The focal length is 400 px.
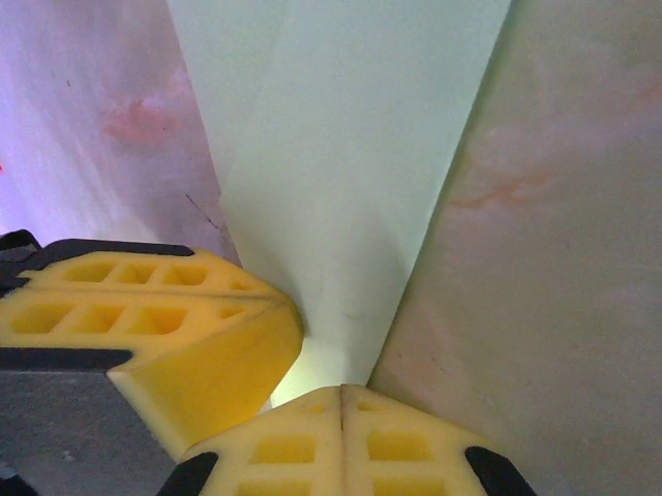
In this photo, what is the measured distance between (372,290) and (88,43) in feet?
0.47

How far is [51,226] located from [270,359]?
14.91 inches

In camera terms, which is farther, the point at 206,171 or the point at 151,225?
the point at 151,225

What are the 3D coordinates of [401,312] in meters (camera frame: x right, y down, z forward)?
(0.013, 0.012, 0.075)

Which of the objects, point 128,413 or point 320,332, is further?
point 320,332

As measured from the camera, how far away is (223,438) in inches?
2.70

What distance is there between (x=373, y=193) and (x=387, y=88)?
17mm

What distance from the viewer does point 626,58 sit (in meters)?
0.04

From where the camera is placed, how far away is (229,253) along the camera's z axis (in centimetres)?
11.9

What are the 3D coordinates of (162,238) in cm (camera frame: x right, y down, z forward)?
(-6.7, -0.4, 15.7)

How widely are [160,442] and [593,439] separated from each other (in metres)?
0.07

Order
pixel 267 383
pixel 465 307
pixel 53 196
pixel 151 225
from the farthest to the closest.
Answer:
pixel 53 196
pixel 151 225
pixel 267 383
pixel 465 307

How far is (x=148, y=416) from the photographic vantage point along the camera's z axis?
0.07 meters

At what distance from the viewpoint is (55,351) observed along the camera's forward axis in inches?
2.93

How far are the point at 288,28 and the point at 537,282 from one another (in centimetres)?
5.9

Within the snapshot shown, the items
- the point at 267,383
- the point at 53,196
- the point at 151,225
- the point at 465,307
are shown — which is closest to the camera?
the point at 465,307

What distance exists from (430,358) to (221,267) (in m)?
0.06

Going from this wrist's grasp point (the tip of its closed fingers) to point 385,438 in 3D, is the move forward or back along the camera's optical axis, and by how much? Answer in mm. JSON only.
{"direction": "back", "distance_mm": 21}

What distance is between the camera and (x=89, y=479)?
0.08 meters

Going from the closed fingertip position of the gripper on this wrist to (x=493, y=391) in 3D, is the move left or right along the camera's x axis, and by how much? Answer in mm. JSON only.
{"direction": "right", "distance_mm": 25}

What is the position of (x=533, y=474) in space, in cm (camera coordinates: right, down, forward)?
(3.3, 3.8, 6.6)

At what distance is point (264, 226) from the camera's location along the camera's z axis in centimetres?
10.0

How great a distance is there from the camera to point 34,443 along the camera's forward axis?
76 mm

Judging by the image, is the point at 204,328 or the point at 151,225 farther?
the point at 151,225

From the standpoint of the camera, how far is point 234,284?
101 mm

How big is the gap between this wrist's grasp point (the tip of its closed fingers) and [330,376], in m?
0.01

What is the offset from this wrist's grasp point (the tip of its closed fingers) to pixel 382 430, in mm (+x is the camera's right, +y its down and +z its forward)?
(7, -4, -22)
